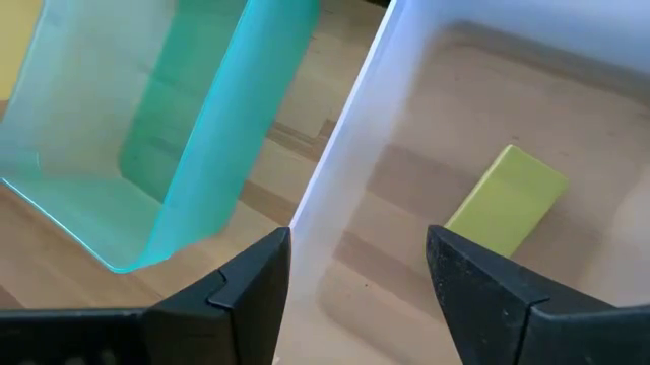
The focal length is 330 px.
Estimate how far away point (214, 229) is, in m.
0.206
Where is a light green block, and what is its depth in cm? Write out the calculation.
Pixel: (513, 196)
Edges: (479, 182), (535, 225)
Size in pixels = sqrt((535 - 479)^2 + (225 - 182)^2) = 71 px
Actual size: about 3.1 cm
Distance from the camera = focal length * actual size / size in pixels = 330 * 3.1 / 71 = 14.4 cm
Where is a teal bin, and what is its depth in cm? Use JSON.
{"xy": [156, 76], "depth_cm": 23.9}
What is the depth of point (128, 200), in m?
0.228
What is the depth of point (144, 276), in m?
0.238
